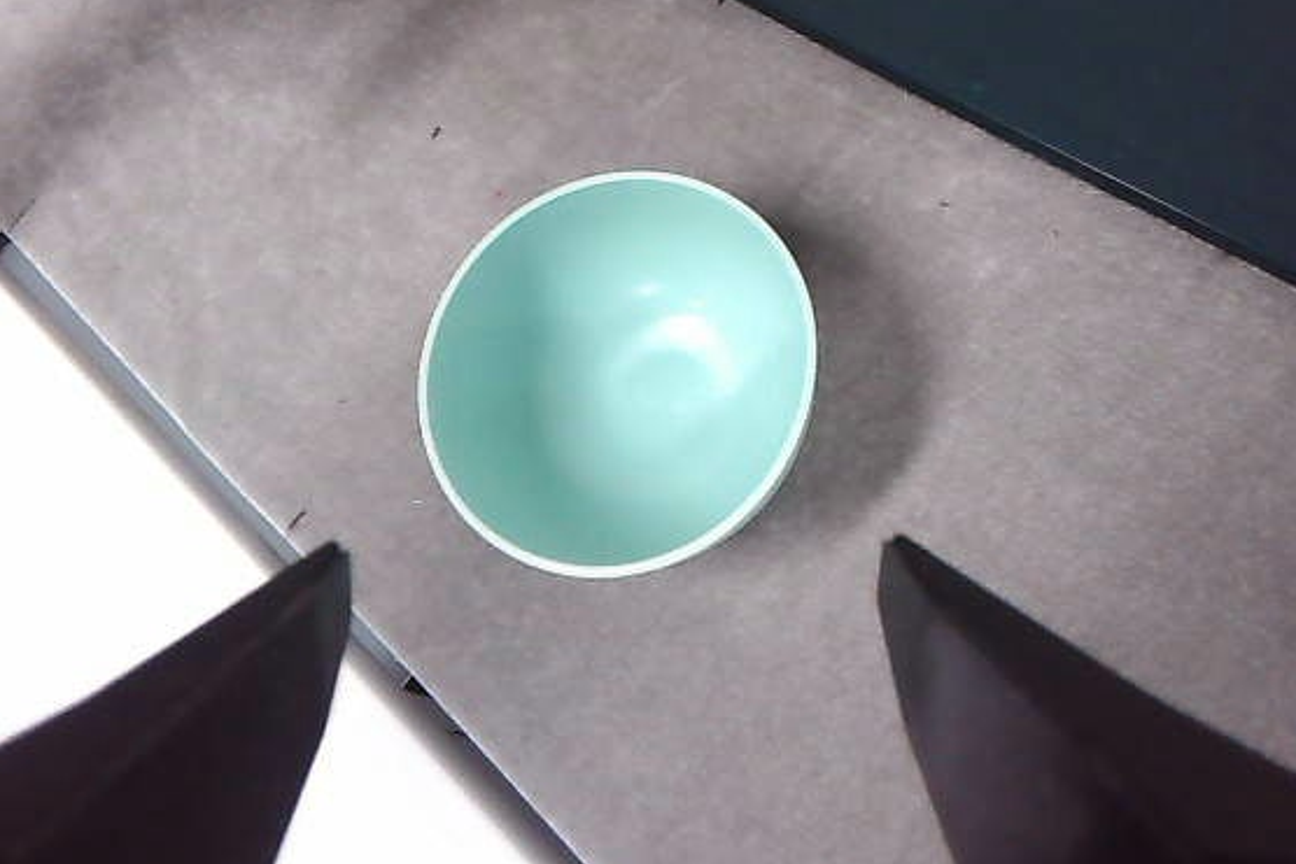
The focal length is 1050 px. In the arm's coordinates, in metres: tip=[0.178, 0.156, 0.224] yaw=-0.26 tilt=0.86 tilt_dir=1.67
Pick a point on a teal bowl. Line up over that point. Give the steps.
Teal bowl: pixel (618, 369)
Spot straight below the gripper: (878, 705)
Offset right in the image ~ -0.074 m
Offset up in the image ~ 0.106 m
Image right, in the arm's axes = (cos(yaw), sin(yaw)) = (cos(-0.26), sin(-0.26)) = (0.966, -0.257)
Image up, in the arm's axes = (-sin(yaw), cos(yaw)) = (0.257, 0.966)
Move = offset right * image right + offset up * image up = -0.074 * (0.966, -0.257) + 0.106 * (0.257, 0.966) = (-0.044, 0.121) m
New position = tip + move = (0.178, 0.156) + (-0.044, 0.121) = (0.134, 0.277) m
Length of the move = sqrt((-0.044)**2 + 0.121**2) = 0.129 m
Already lined up (within 0.02 m)? 0.129 >= 0.02, so no
